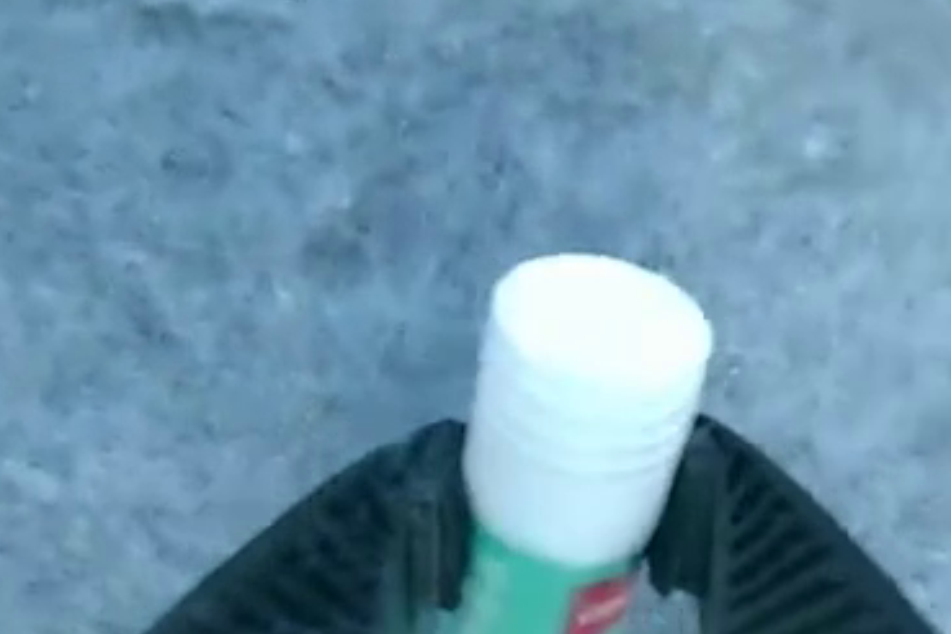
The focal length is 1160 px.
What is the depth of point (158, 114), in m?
0.134
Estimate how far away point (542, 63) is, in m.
0.129
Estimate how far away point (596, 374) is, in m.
0.107
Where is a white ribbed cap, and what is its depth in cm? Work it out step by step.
Position in the image: (630, 390)
Edges: (485, 341), (699, 389)
Size in pixels = √((699 - 485)² + (389 - 341)²) = 219 px
Physical size ≈ 2.1 cm
Distance = focal length × physical size / size in pixels = 1160 × 2.1 / 219 = 11.1 cm
